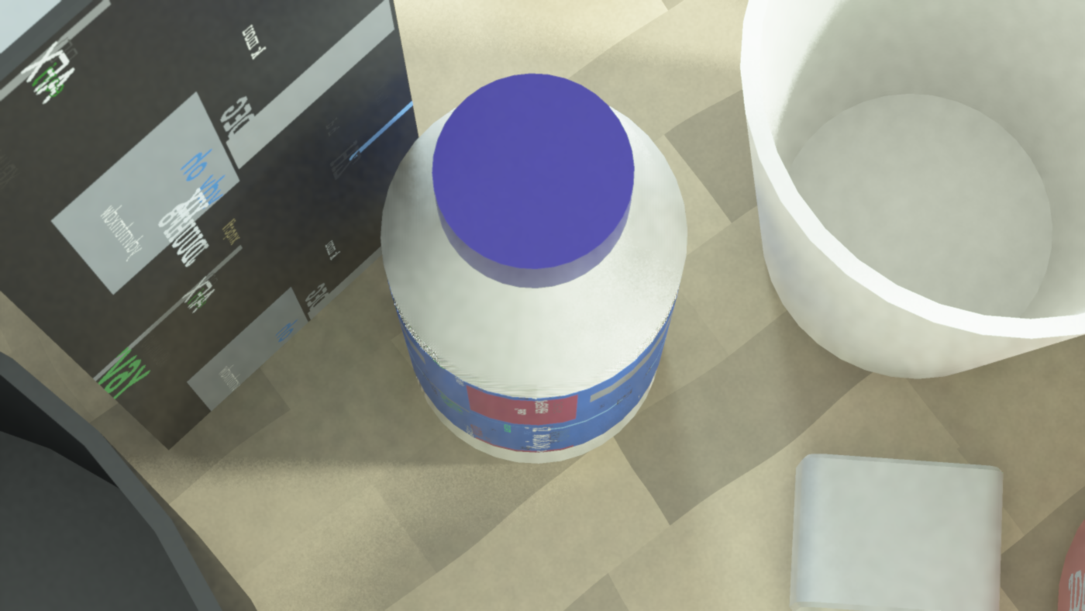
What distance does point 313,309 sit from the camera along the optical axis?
0.459 meters

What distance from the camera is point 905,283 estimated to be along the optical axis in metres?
0.462

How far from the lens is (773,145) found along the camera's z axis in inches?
14.24

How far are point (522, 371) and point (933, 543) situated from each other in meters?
0.108

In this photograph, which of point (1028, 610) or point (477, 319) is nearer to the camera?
point (477, 319)

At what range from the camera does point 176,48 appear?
0.971 ft

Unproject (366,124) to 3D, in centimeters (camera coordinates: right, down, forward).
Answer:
(-3.0, -3.0, 38.7)

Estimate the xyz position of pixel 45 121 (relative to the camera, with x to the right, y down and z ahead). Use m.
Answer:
(-0.061, -0.023, 0.282)

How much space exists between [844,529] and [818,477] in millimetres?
11

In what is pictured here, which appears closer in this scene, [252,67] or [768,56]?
[252,67]

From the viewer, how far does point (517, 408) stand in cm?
39.5

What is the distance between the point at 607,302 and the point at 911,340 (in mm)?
59

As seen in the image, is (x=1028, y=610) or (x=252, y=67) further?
(x=1028, y=610)

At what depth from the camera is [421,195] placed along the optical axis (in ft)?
1.192

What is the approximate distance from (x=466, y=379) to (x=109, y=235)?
0.245ft

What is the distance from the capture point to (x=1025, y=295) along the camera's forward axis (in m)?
0.462

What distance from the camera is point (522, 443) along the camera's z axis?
17.09 inches
